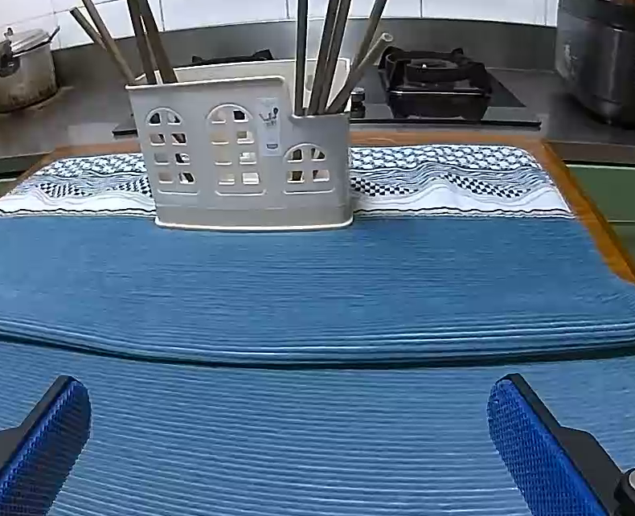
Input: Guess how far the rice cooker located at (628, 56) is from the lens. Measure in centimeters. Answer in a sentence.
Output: In camera coordinates, the rice cooker located at (628, 56) has a depth of 67.4 cm.
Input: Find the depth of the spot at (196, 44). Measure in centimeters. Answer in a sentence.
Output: From the viewpoint of this photo, the spot at (196, 44) is 114.5 cm away.
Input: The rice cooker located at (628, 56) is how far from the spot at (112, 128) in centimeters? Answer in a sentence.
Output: The distance separating the spot at (112, 128) and the rice cooker located at (628, 56) is roughly 94.7 cm.
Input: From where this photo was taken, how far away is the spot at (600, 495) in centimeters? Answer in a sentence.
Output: Measured from the camera, the spot at (600, 495) is 6.6 cm away.
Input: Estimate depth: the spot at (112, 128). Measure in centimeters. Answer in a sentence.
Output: Relative to the camera, the spot at (112, 128) sits at a depth of 85.7 cm.
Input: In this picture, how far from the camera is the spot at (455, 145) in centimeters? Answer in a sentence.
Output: In this image, the depth of the spot at (455, 145) is roughly 59.6 cm.
